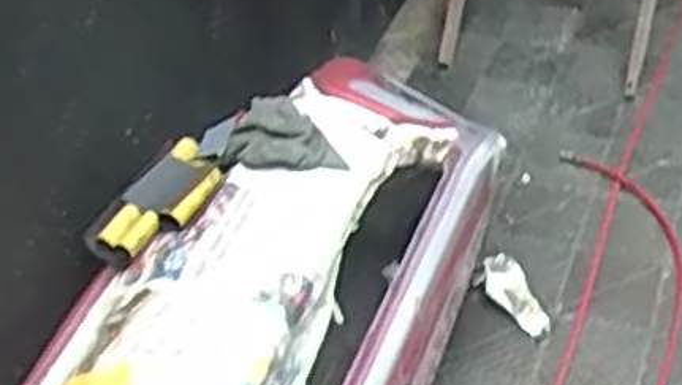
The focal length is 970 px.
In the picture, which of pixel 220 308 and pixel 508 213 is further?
pixel 508 213

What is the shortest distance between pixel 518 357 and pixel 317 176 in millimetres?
566

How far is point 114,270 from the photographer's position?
159.6 cm

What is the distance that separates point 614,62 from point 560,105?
0.612 feet

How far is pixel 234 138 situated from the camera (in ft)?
5.475

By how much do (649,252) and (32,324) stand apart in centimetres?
123.7

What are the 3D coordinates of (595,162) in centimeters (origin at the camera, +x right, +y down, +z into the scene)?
(59.4, -7.0, 223.7)

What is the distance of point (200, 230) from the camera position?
1.541m

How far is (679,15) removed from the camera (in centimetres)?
260.6

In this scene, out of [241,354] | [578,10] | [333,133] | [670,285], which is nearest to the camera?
[241,354]

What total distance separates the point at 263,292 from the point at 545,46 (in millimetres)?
1414

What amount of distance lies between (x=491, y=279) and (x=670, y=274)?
373 millimetres

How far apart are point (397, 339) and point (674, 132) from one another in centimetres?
117.7

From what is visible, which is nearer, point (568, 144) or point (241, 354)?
point (241, 354)

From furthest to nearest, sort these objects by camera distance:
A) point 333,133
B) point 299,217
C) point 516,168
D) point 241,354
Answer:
point 516,168
point 333,133
point 299,217
point 241,354

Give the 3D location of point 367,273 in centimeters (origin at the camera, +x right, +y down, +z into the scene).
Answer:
(5.8, 17.3, 206.8)

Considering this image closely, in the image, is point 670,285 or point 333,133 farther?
point 670,285

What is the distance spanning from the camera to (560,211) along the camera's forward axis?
2.121m

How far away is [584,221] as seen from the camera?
210.2 cm

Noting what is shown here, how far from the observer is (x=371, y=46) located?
2.696 metres

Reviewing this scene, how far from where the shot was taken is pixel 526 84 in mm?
2489

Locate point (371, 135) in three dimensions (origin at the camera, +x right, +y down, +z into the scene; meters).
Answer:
(0.054, -0.103, 1.748)

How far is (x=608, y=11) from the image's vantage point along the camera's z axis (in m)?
2.581
